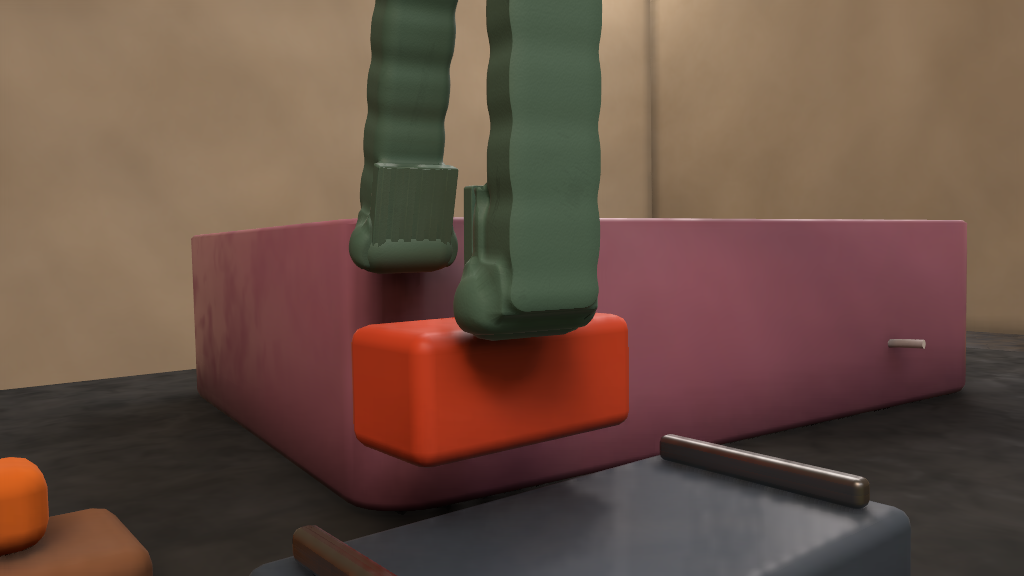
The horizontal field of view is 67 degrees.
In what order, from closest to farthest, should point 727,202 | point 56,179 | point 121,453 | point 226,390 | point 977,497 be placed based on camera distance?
1. point 977,497
2. point 121,453
3. point 226,390
4. point 56,179
5. point 727,202

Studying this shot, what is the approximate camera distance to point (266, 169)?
1733 mm

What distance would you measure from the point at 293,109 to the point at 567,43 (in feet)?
5.505

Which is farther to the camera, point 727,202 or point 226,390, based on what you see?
point 727,202

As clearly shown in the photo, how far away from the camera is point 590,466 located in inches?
15.35

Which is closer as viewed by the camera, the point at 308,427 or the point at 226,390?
the point at 308,427

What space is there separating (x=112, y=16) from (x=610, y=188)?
4.676 ft

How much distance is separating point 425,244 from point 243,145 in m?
1.531

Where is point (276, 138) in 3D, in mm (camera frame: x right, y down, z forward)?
(-528, -335, 1745)

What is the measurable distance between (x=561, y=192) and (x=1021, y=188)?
1.883 meters

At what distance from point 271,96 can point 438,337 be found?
5.429 ft

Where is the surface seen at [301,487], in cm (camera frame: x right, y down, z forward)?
(-10.4, 9.8, 38.3)

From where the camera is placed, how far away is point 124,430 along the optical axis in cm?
51.4

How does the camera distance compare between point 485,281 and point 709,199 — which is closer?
point 485,281

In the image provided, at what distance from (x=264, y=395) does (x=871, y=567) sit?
1.112ft

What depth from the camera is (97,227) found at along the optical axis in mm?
1525

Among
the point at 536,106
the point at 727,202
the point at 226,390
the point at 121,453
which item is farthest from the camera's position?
the point at 727,202

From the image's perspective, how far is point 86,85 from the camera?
1505 millimetres

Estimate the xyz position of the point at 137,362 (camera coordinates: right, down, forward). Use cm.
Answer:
(-75.9, 15.1, 157.8)

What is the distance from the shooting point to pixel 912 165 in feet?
6.221

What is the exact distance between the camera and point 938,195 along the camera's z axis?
1.853 meters

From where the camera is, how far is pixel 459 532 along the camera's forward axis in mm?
231

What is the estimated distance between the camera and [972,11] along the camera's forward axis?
177.7cm
